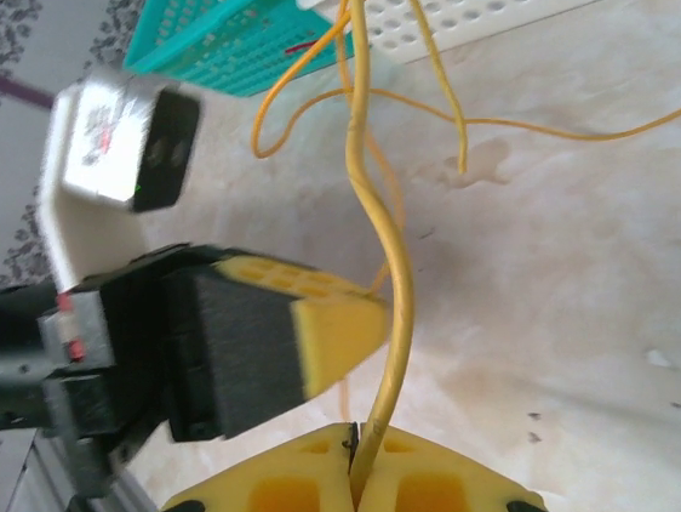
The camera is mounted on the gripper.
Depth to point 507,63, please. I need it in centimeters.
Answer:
25.9
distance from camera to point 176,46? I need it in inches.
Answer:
13.7
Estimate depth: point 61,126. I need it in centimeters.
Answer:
15.2
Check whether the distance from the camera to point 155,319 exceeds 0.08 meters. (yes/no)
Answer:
yes
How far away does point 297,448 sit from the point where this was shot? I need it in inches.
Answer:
3.1
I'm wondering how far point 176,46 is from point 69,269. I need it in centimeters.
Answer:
24.9
